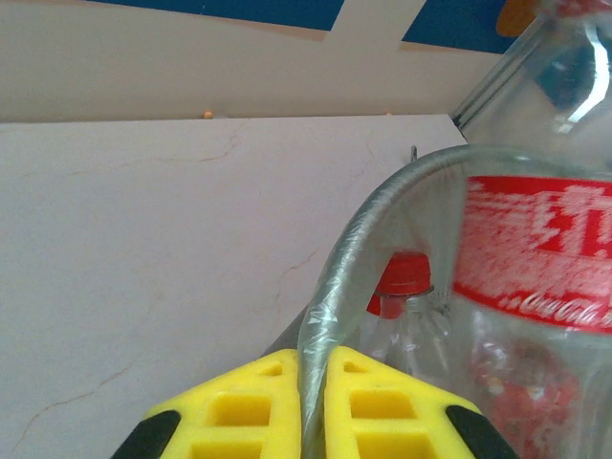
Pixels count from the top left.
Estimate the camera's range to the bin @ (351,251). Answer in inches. 4.3
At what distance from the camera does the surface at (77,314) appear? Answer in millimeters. 323
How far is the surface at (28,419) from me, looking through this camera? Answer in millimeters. 276
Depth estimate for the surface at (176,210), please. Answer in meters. 0.410
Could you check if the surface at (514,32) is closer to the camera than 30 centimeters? Nope
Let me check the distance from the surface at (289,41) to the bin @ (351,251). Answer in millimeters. 431
